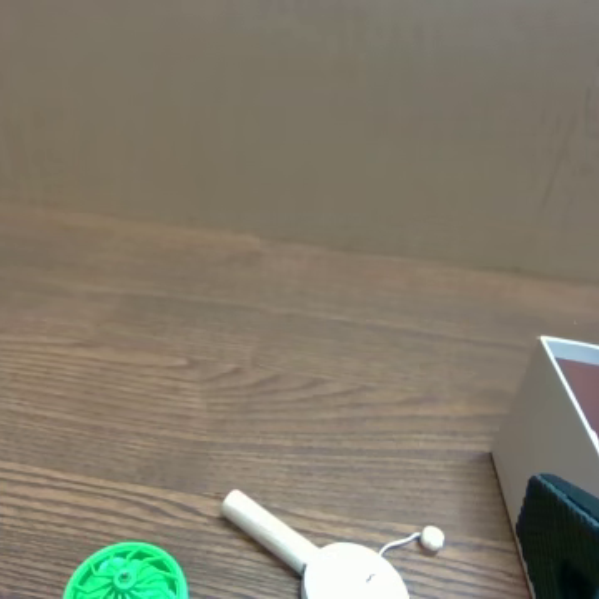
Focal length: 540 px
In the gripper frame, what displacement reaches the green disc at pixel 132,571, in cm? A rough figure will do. left: 6 centimetres, then down: 14 centimetres, then forward: 9 centimetres
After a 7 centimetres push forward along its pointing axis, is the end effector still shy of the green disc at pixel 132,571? yes
